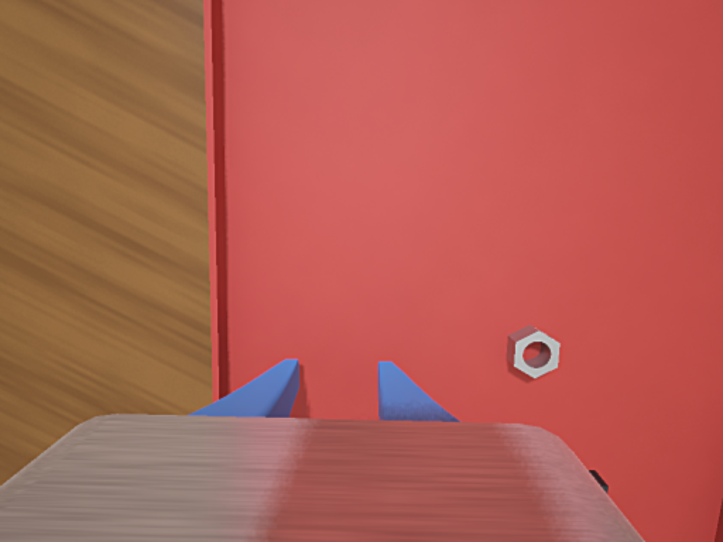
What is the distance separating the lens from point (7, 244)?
151mm

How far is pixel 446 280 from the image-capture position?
0.145 meters

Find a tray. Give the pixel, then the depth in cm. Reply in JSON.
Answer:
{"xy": [482, 220], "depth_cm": 14.1}

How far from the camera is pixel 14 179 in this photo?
14.7 cm

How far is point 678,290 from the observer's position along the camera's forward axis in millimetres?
142

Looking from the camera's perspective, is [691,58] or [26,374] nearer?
[691,58]

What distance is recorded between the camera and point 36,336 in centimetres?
15.6

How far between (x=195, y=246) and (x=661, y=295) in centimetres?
18.2

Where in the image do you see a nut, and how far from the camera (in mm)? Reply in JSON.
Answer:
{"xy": [542, 357], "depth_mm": 144}

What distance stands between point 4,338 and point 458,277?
0.189 metres

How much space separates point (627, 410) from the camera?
0.492 ft

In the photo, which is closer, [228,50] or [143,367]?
[228,50]

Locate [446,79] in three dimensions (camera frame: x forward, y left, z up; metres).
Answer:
(0.134, -0.031, 0.069)

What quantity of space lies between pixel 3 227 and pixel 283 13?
0.454 ft

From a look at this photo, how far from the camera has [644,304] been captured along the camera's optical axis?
144mm

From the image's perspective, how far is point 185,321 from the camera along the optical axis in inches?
6.04

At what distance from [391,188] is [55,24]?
5.45 inches

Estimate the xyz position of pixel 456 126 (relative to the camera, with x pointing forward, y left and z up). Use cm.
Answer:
(13.6, -3.5, 5.3)
